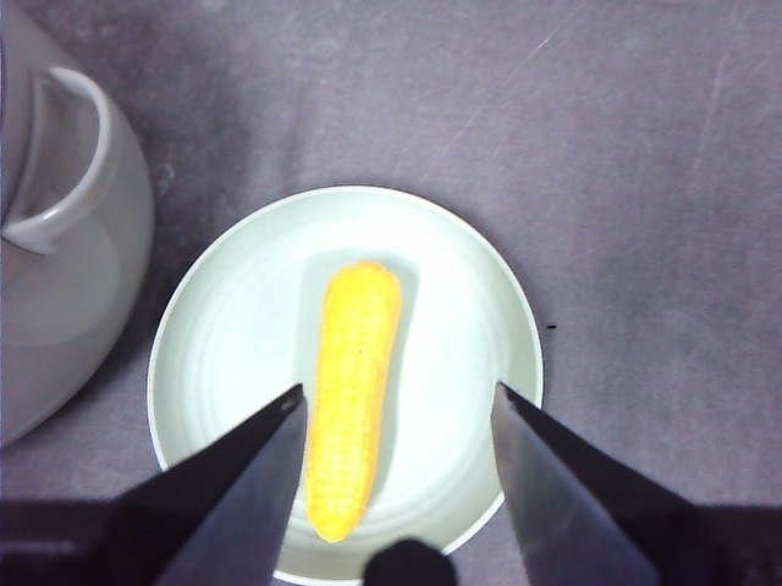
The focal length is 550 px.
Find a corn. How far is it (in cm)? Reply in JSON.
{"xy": [362, 304], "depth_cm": 26.9}
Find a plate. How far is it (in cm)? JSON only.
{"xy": [240, 326], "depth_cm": 30.6}
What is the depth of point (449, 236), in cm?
29.9
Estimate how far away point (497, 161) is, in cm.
33.1
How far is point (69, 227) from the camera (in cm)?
21.1
